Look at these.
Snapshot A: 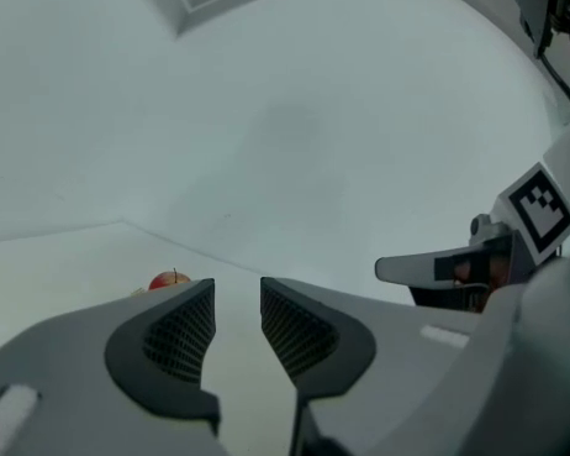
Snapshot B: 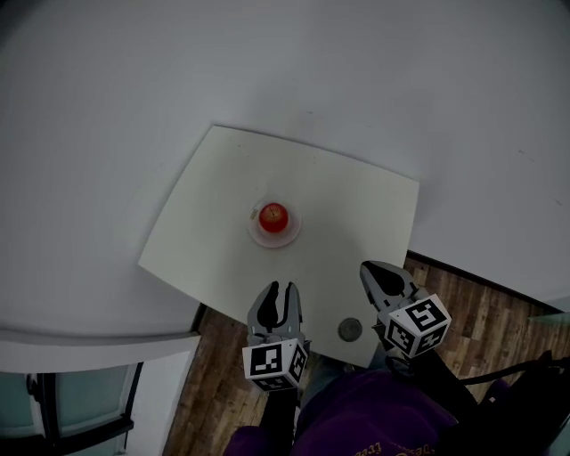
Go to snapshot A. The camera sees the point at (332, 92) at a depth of 0.534m.
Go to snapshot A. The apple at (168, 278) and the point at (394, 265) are 0.317m apart.
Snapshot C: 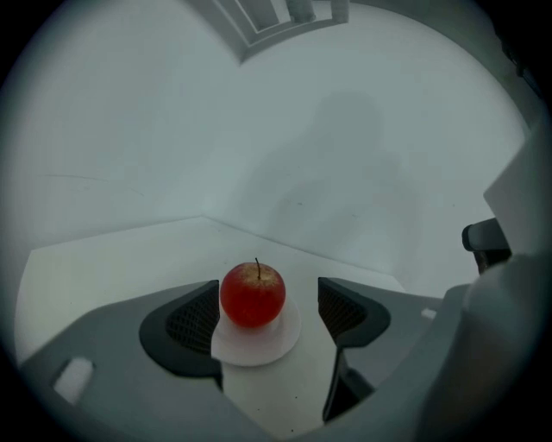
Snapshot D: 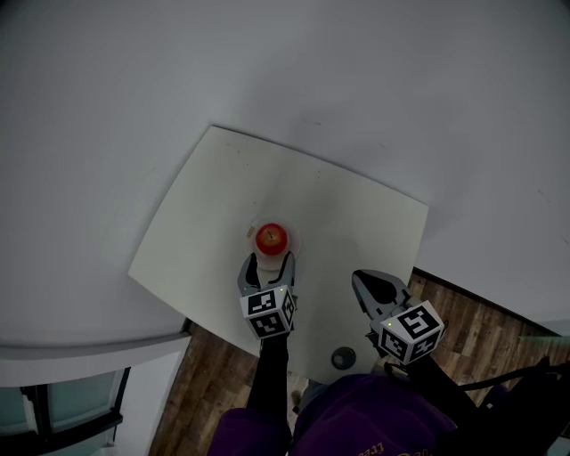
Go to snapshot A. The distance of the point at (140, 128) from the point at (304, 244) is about 0.739m.
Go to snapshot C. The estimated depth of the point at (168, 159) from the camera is 0.346m.
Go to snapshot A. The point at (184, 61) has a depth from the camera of 0.472m.
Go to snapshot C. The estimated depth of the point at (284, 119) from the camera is 0.406m.
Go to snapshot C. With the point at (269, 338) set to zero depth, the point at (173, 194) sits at 0.275m.
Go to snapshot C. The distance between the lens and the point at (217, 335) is 0.118m.
